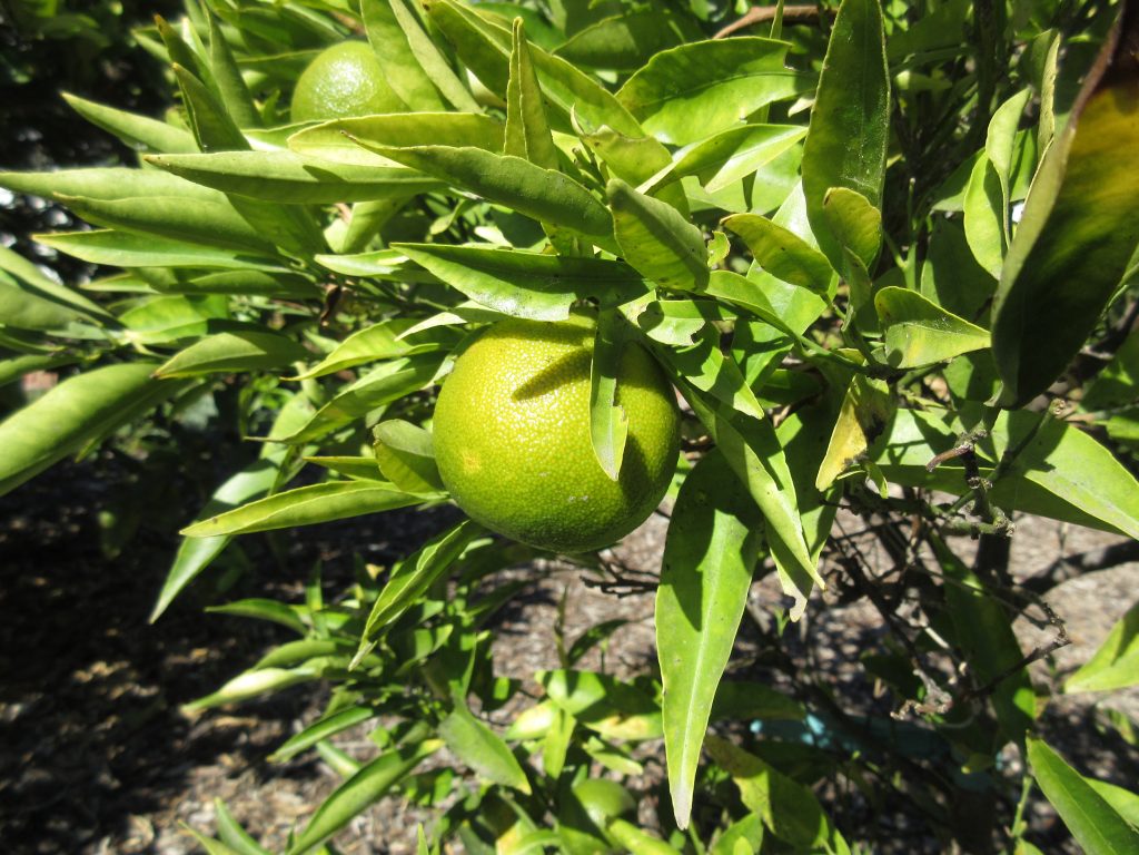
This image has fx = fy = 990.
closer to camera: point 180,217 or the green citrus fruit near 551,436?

The nearer one is the green citrus fruit near 551,436.

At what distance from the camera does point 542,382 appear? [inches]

Maybe 10.0 inches.

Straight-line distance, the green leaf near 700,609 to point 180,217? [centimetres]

Estimated: 18.8 centimetres.

